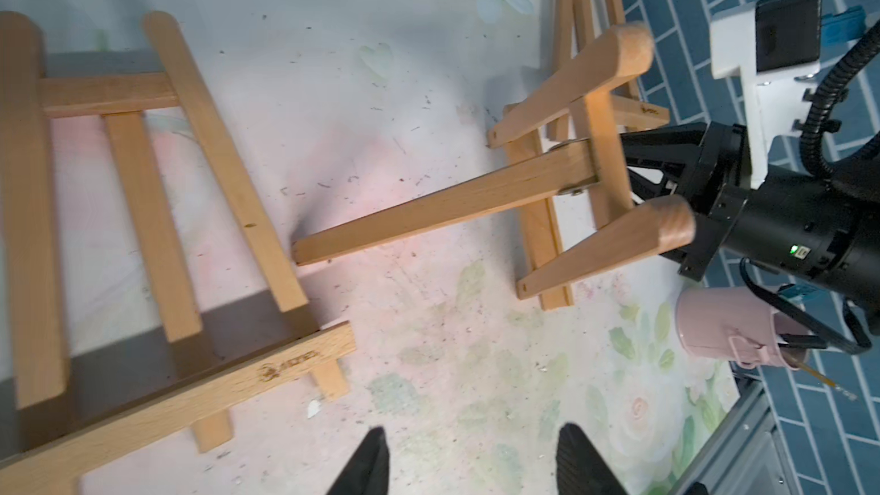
- What lateral offset do the fingertips have to make up to be aligned with the propped easel at (36,479)?
- 224 mm left.
- How should the TCP move vertically in its camera image, up or down, to point straight at the propped easel at (36,479)?
- Down.
- How far to go forward till I'm level with the propped easel at (36,479)?
- 54 mm.
